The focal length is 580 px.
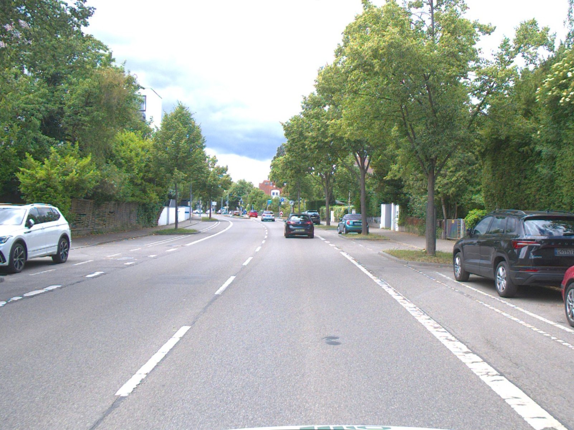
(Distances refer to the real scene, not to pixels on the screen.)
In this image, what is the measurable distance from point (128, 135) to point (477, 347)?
34530 millimetres

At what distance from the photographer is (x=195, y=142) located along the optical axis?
40084 millimetres

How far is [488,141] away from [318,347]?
45.3 ft

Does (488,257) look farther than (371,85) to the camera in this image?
No

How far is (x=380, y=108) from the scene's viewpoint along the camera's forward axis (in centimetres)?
1911

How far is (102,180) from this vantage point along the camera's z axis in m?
29.3

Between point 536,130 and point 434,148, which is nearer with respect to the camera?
point 434,148

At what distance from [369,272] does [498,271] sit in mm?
4415

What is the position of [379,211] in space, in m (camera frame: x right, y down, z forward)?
(8.12, -0.26, 50.83)

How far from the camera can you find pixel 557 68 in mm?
15349

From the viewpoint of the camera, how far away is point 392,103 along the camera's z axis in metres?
18.1

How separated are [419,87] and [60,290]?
11.1 m

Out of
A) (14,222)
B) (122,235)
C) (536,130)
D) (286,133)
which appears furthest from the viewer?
(286,133)

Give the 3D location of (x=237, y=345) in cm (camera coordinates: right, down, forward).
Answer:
(-57, 145, 680)

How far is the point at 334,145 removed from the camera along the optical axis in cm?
3757

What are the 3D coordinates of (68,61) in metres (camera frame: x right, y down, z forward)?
(-4.68, -3.15, 12.65)

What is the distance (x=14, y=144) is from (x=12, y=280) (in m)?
14.7

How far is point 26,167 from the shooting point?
26.4m

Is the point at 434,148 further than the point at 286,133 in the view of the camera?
No

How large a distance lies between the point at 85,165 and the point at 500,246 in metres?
20.3

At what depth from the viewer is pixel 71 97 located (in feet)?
95.2

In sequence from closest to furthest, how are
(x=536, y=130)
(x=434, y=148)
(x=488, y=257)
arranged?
1. (x=488, y=257)
2. (x=434, y=148)
3. (x=536, y=130)

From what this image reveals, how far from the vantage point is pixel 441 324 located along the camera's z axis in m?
8.10
